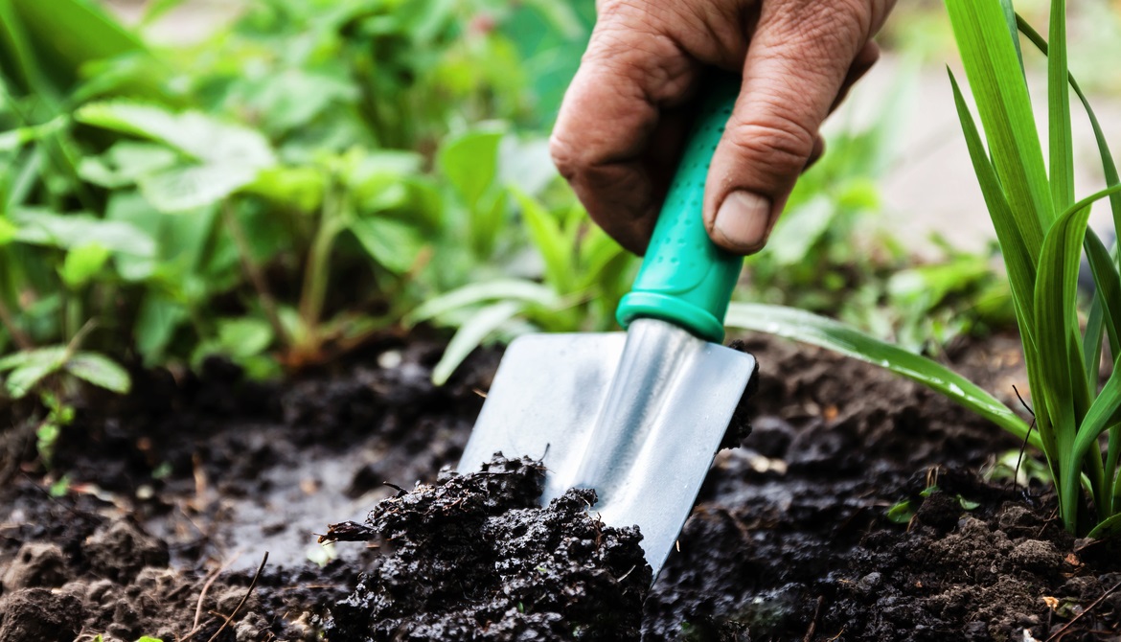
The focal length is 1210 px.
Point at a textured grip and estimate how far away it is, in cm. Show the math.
Location: (685, 240)
Edge pixels: (674, 323), (717, 77)
Apparent size = sqrt((717 - 674)**2 + (323 - 77)**2) = 250 px
Actual size ~ 7.4 cm
Depth = focal length * actual size / apparent size = 1210 * 7.4 / 250 = 35.8 cm
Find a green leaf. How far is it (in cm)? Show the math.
Location: (875, 356)
Edge pixels: (733, 303), (1039, 439)
Apparent size = sqrt((1039 - 733)**2 + (439 - 303)**2) = 335 px
Actual size ~ 9.7 cm
Depth = focal length * actual size / apparent size = 1210 * 9.7 / 335 = 35.0 cm
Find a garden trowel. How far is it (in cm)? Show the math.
Location: (633, 375)
Edge pixels: (593, 509), (738, 79)
Apparent size = sqrt((738 - 593)**2 + (509 - 79)**2) = 454 px
Actual size ~ 13.2 cm
Depth = focal length * actual size / apparent size = 1210 * 13.2 / 454 = 35.2 cm
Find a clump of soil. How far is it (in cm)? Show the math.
Location: (493, 563)
Edge pixels: (325, 537), (646, 563)
Apparent size = sqrt((646 - 325)**2 + (563 - 537)**2) = 322 px
Actual size ~ 8.3 cm
Depth = focal length * actual size / apparent size = 1210 * 8.3 / 322 = 31.2 cm
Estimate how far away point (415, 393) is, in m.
0.480
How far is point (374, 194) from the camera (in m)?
0.516
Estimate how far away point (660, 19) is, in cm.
36.7
